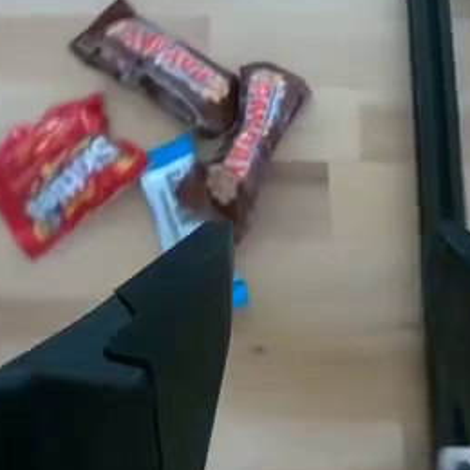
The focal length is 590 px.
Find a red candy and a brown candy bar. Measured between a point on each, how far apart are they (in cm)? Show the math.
Red candy: at (60, 167), depth ≈ 30.6 cm
Brown candy bar: at (123, 46), depth ≈ 31.9 cm
Gap across the image ≈ 7.2 cm
Depth gap = 31.9 - 30.6 = 1.3 cm
Straight-line distance = √(gap across the image² + depth gap²) = √(7.2² + 1.3²) = 7.3 cm
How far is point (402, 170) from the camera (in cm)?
32.1
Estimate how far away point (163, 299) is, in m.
0.07
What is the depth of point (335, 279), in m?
0.30
